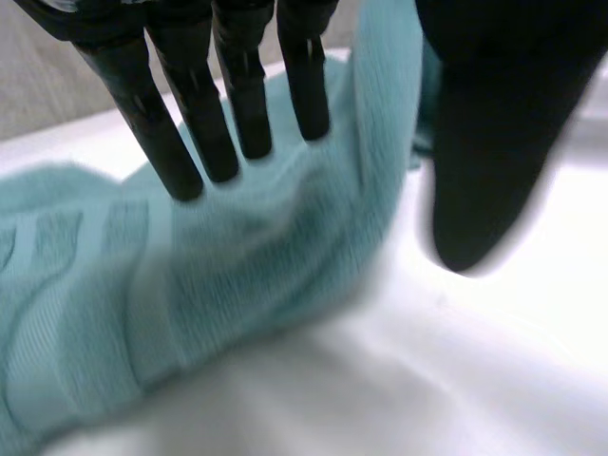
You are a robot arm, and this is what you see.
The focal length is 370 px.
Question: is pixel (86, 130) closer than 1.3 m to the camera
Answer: yes

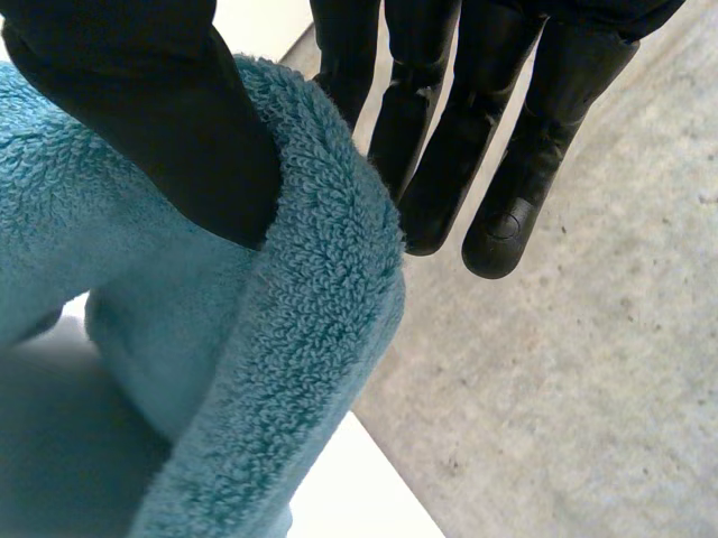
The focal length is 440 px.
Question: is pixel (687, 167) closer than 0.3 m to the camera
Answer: no

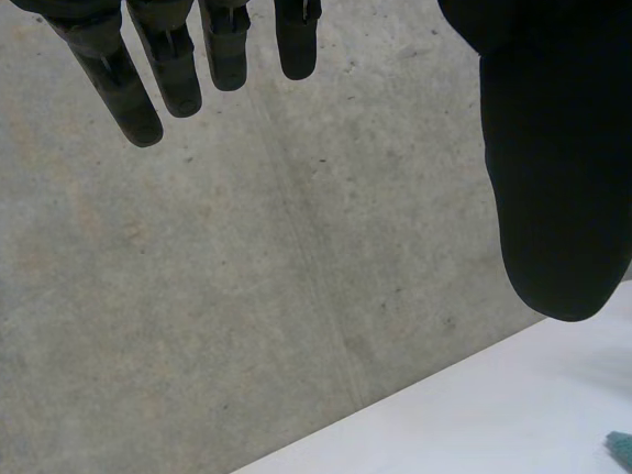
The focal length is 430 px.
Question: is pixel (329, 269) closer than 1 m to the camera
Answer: yes

